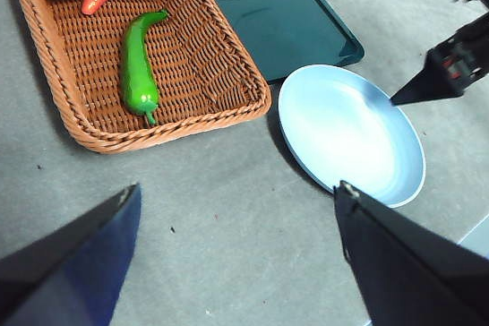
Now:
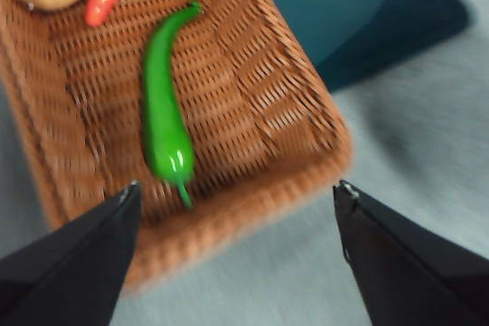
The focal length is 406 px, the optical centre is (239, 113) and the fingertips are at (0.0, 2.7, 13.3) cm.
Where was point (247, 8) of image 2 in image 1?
[201, 13]
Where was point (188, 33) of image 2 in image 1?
[156, 30]
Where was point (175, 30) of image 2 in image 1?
[148, 25]
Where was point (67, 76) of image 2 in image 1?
[65, 43]
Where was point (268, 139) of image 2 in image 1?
[211, 101]
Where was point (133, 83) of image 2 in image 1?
[114, 55]
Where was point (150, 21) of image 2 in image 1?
[128, 18]
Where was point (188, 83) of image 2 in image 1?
[154, 60]
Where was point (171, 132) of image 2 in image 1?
[144, 78]
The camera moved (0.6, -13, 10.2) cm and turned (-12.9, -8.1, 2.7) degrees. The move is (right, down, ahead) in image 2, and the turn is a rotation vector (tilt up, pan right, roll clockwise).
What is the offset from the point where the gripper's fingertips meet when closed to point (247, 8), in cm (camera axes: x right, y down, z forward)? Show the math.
In image 1: (201, 13)
Lens distortion: small
With the camera's turn undone = (201, 13) rotated by (12.9, 8.1, -2.7) degrees = (251, -90)
Parallax in y = -90 - 8 = -98 px
Pixels from centre = -90 - 113 = -203 px
Depth = (focal length × move down - pixels from centre × move ahead) / parallax = (406 × (-13) - (-203) × 10.2) / (-98) = (-5278 - (-2070.6)) / (-98) = -3207.4 / (-98) = 32.7 cm
Right of the camera = (x - centre x) × depth / focal length = (247 - 239) × 32.7 / 406 = 0.6 cm
Down from the camera = (y - centre y) × depth / focal length = (8 - 113) × 32.7 / 406 = -8.5 cm
Offset = (right, down, depth) - fingertips = (0.6, -8.5, 32.7) - (0.0, 2.7, 13.3) = (0.6, -11.2, 19.4) cm
Between the fingers? no
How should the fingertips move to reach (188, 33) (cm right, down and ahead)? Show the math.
In image 1: (156, 30)
Lens distortion: small
With the camera's turn undone = (156, 30) rotated by (12.9, 8.1, -2.7) degrees = (205, -66)
Parallax in y = -66 - 33 = -99 px
Pixels from centre = -66 - 113 = -179 px
Depth = (focal length × move down - pixels from centre × move ahead) / parallax = (406 × (-13) - (-179) × 10.2) / (-99) = (-5278 - (-1825.8)) / (-99) = -3452.2 / (-99) = 34.9 cm
Right of the camera = (x - centre x) × depth / focal length = (188 - 239) × 34.9 / 406 = -4.4 cm
Down from the camera = (y - centre y) × depth / focal length = (33 - 113) × 34.9 / 406 = -6.9 cm
Offset = (right, down, depth) - fingertips = (-4.4, -6.9, 34.9) - (0.0, 2.7, 13.3) = (-4.4, -9.6, 21.6) cm
Between the fingers? no
